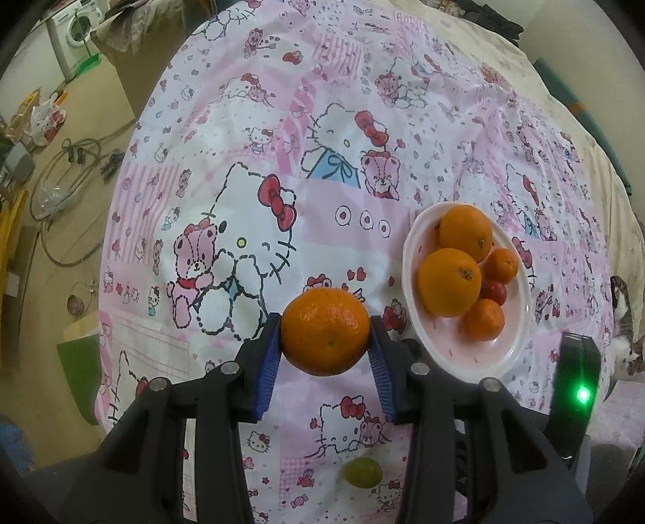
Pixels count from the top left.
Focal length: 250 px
If a detector's box slid from the mandarin at (464, 228) onto the tangerine at (325, 323) by mistake, did it slide right or left?
left

If you scatter-plot the objects' pixel coordinates on matplotlib's default y-up axes without inverting them, which of the mandarin at (464, 228) or the tangerine at (325, 323) is plotted lower?
the mandarin

Which side of centre, right or left, is the only one the mandarin at (464, 228) is absent from?
left

Turn the image upside down: which of the tangerine at (325, 323) or the mandarin at (464, 228) would now appear lower?
the mandarin

